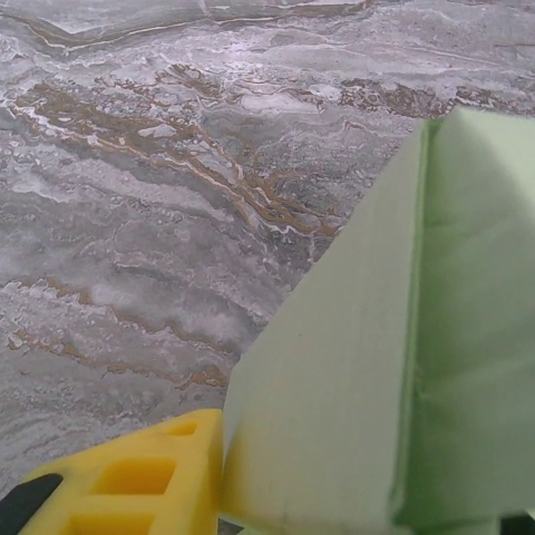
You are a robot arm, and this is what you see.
- the pale light-green thin-card paper box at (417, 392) L-R distance from jaws: Right 0.7 inches.
- the pale light-green thin-card paper box observed depth: 1.8 inches.
- Up/down (gripper camera) from the gripper axis to the pale light-green thin-card paper box: Up.
